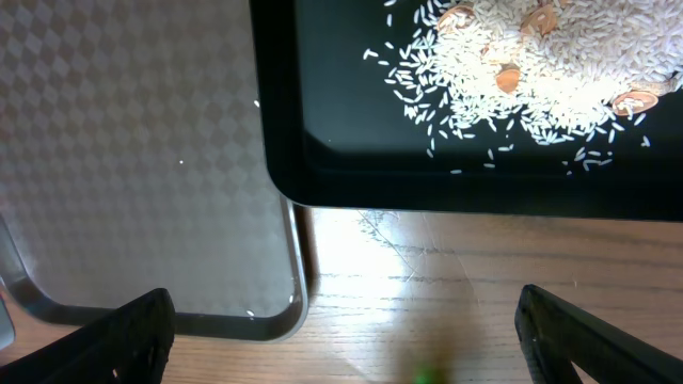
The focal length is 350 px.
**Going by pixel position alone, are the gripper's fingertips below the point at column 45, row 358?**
No.

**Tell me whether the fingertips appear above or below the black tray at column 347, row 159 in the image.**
Below.

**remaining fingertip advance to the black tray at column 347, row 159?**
About 5.6 in.

